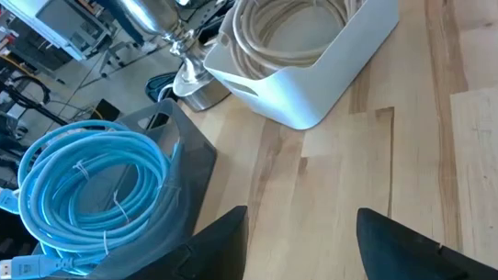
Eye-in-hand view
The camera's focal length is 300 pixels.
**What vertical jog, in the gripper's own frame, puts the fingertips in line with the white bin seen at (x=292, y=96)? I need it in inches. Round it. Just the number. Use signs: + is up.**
1

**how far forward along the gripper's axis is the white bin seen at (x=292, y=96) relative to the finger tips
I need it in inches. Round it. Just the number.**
7

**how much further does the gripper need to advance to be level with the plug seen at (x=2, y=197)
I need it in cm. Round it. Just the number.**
18

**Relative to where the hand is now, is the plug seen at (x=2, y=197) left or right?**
left

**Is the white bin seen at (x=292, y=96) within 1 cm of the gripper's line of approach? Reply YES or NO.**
NO

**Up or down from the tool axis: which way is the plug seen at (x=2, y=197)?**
down

